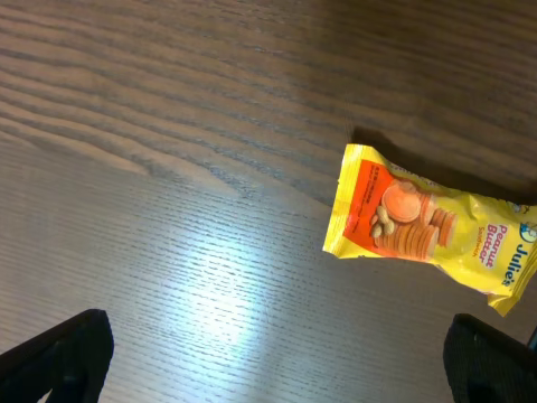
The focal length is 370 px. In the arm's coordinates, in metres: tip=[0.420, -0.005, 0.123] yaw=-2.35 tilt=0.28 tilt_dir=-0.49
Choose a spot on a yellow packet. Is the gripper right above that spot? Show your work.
Yellow packet: at (408, 218)
Where the gripper would land: (290, 215)
Gap right in the picture ≈ 0.063 m
Gap up in the picture ≈ 0.007 m
Picture right, in the arm's axes = (cos(yaw), sin(yaw)) = (cos(-2.35), sin(-2.35)) = (-0.703, -0.711)
Picture up, in the arm's axes = (-sin(yaw), cos(yaw)) = (0.711, -0.703)
Move = gap right × picture right + gap up × picture up = 0.063 × (-0.703, -0.711) + 0.007 × (0.711, -0.703) = (-0.039, -0.050) m
New position = tip + move = (0.420, -0.005) + (-0.039, -0.050) = (0.381, -0.055) m
Length of the move = √((-0.039)² + (-0.050)²) = 0.063 m
Lined up (within 0.02 m)? 0.063 ≥ 0.02, so no
